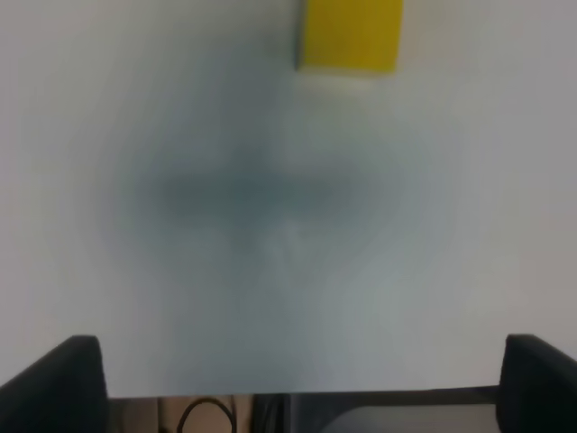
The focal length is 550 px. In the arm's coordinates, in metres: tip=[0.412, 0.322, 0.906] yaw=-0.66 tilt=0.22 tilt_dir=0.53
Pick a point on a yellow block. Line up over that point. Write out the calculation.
Yellow block: pixel (349, 33)
Where the gripper would land: (272, 215)
Gap right in the image ≈ 0.032 m
Gap up in the image ≈ 0.084 m
Image right, in the arm's axes = (cos(yaw), sin(yaw)) = (cos(-0.66), sin(-0.66)) = (0.790, -0.613)
Image up, in the arm's axes = (-sin(yaw), cos(yaw)) = (0.613, 0.790)
Move = gap right × image right + gap up × image up = 0.032 × (0.790, -0.613) + 0.084 × (0.613, 0.790) = (0.077, 0.047) m
Target = tip + move = (0.412, 0.322) + (0.077, 0.047) = (0.489, 0.369) m
Length of the move = √(0.077² + 0.047²) = 0.090 m
Lined up before the move (within 0.02 m)? 0.090 ≥ 0.02, so no
